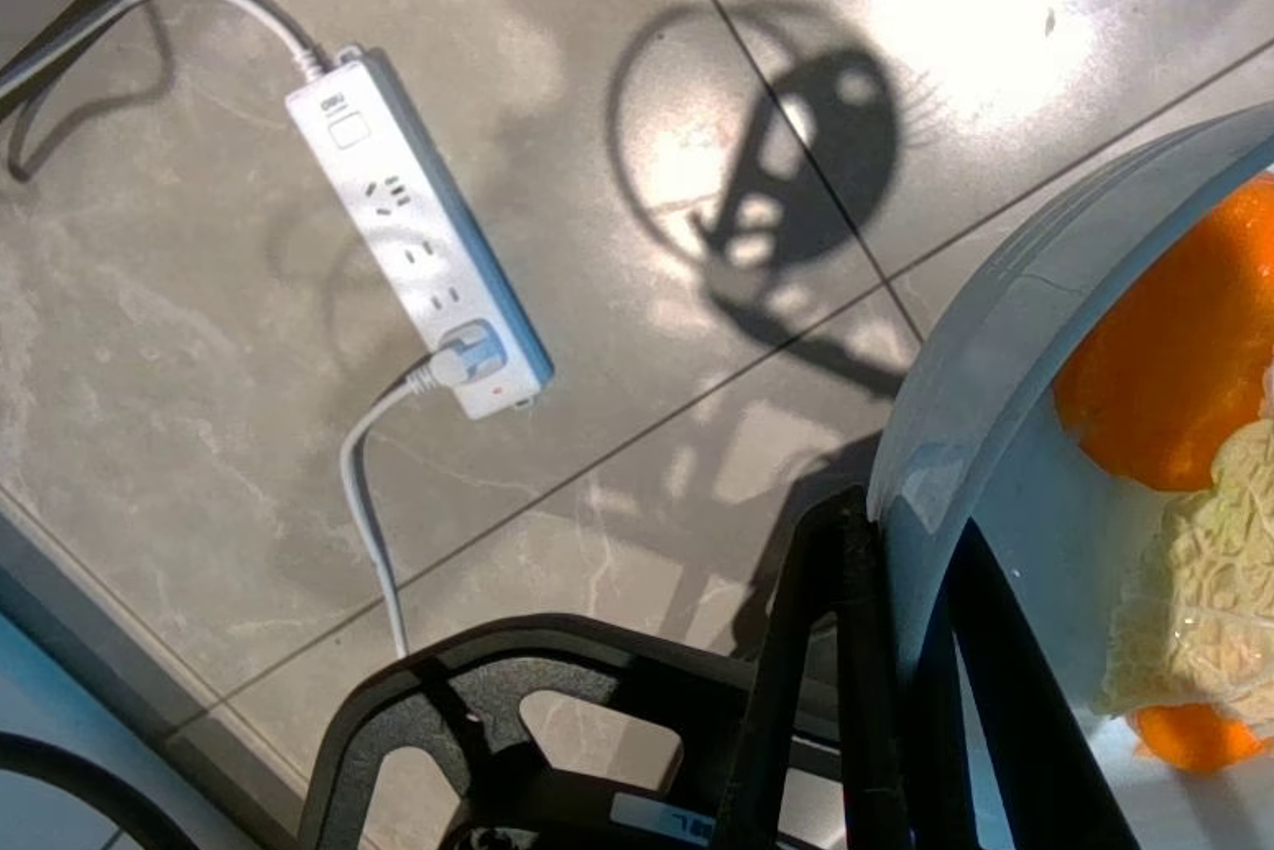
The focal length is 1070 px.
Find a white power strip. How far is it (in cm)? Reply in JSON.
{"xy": [355, 119], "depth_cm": 59.4}
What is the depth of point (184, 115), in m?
0.62
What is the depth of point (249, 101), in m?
0.62
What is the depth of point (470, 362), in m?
0.64
